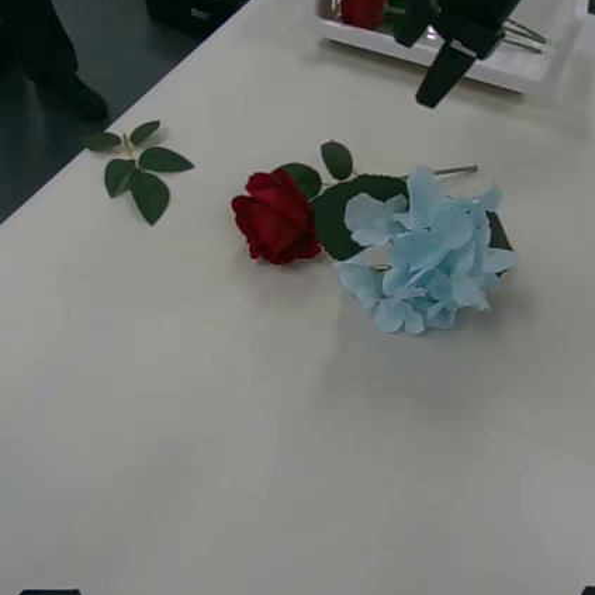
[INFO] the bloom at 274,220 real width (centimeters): 7.0
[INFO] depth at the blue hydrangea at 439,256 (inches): 16.6
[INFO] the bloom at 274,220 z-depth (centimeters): 48.7
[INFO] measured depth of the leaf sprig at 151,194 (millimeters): 567
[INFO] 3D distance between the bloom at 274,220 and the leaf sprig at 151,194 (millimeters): 163
